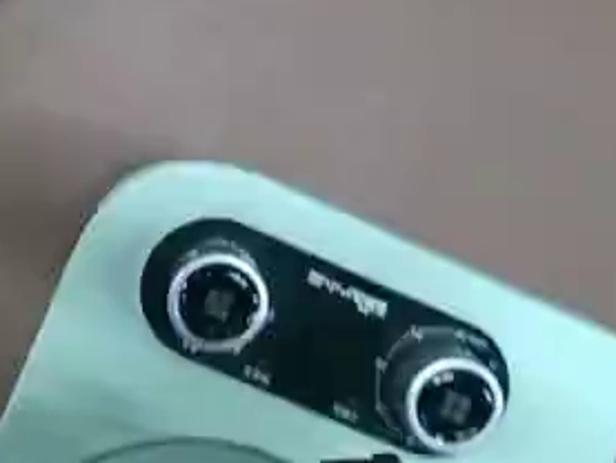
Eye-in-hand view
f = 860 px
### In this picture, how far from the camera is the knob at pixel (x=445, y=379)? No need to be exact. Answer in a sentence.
It's 284 mm away.

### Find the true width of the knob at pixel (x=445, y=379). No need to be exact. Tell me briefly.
Approximately 39 mm.

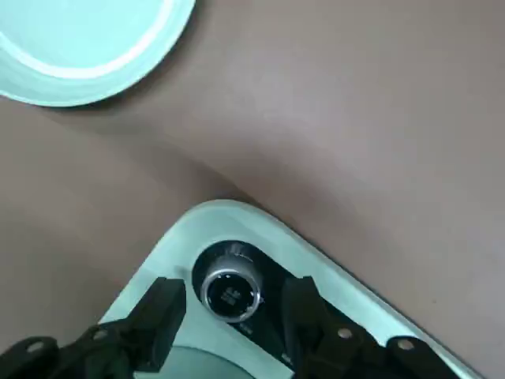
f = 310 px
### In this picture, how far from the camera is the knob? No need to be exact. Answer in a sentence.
It's 166 mm away.

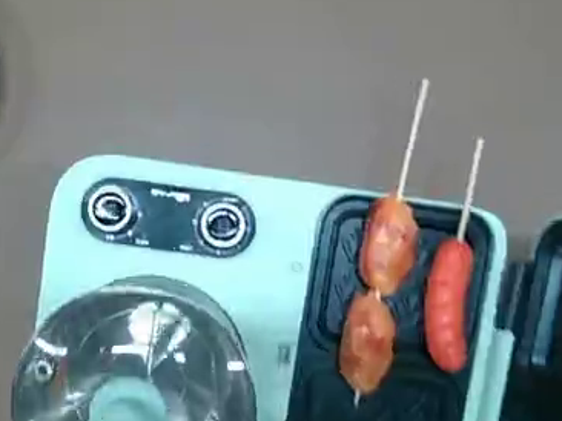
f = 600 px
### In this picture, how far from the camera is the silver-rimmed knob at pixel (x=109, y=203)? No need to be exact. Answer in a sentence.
It's 454 mm away.

